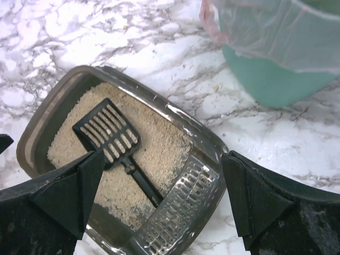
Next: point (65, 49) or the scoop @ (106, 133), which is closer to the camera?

The scoop @ (106, 133) is closer.

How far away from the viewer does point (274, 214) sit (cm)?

Its depth is about 8.2 cm.

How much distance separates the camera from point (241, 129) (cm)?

I'd say 38.6 cm.

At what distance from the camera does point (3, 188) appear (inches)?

Estimated at 19.2 in.

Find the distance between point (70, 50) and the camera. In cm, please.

That's 51.9 cm.

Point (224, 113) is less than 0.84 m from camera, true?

yes

